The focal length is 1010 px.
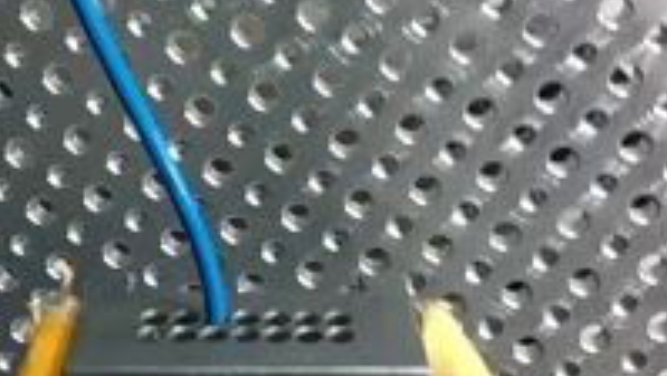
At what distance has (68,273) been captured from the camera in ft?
1.064

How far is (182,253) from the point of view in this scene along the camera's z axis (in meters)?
0.319

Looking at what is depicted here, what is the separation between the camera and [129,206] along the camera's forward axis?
315 millimetres

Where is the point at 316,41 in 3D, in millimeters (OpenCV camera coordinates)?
(-5, -42, 295)

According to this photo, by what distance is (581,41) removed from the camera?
0.294 m

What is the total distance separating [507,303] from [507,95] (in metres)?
0.067

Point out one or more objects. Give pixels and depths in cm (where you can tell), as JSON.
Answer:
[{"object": "connector", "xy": [246, 344], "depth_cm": 11.1}, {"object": "blue cable", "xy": [102, 28]}, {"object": "perforated table", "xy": [601, 112], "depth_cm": 30.3}]

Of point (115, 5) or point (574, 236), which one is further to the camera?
point (574, 236)

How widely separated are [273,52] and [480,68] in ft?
0.197

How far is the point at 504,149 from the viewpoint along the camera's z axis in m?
0.305

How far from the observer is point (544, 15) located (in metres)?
0.293

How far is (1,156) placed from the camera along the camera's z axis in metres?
0.310

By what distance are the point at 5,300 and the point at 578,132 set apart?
189mm

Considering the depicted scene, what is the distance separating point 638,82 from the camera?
0.299 metres

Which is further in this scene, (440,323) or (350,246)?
(350,246)

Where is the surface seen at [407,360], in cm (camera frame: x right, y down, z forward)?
(0.8, 1.9, 11.0)

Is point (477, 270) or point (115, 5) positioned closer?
point (115, 5)

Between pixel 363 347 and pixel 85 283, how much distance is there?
0.752 ft
